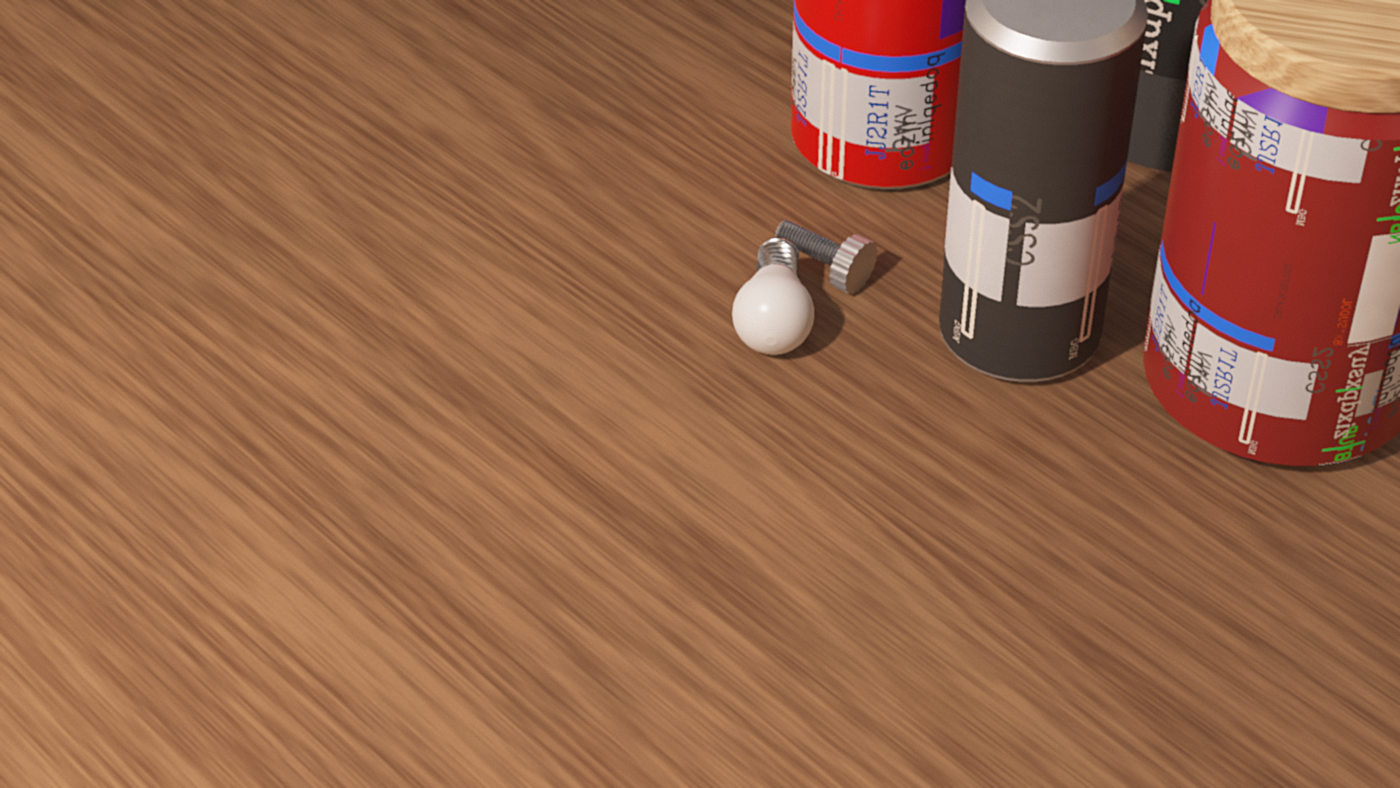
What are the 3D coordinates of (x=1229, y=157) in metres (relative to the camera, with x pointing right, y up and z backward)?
(0.150, 0.067, -0.715)

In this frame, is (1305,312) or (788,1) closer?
(1305,312)

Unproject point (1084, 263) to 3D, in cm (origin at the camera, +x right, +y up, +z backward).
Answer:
(11.8, 4.0, -77.7)

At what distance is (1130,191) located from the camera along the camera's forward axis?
34.71 inches

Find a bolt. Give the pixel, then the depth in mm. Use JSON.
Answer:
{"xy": [841, 259], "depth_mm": 832}

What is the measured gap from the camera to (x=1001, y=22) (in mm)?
726

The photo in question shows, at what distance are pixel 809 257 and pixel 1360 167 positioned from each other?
0.218 meters

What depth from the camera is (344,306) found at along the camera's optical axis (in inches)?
33.06

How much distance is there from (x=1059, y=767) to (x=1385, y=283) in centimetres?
16.9

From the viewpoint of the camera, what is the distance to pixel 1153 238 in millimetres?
863

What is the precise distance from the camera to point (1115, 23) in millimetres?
726

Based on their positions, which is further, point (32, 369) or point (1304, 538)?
point (32, 369)

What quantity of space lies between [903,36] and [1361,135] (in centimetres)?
18.9

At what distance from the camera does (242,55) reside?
0.941 meters

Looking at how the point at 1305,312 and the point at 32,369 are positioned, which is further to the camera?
the point at 32,369

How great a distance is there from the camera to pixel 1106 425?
79.8cm

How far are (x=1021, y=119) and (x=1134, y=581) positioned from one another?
14.1 cm

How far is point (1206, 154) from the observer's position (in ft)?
2.379
